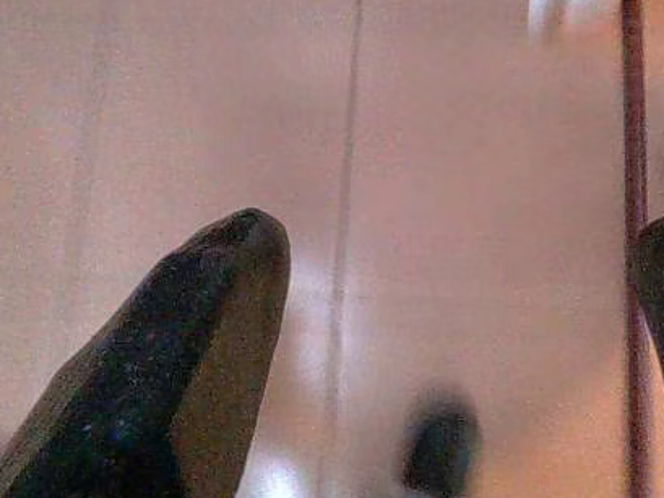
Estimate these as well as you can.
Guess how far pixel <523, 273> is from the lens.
About 652 millimeters
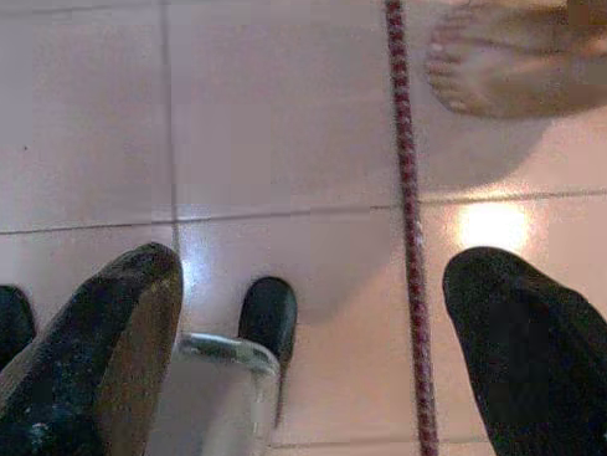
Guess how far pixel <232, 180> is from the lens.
About 650 millimeters
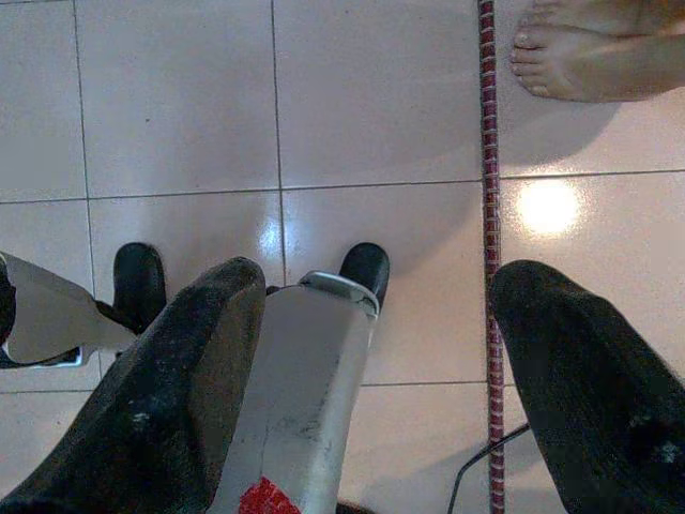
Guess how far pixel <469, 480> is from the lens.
About 647 millimeters
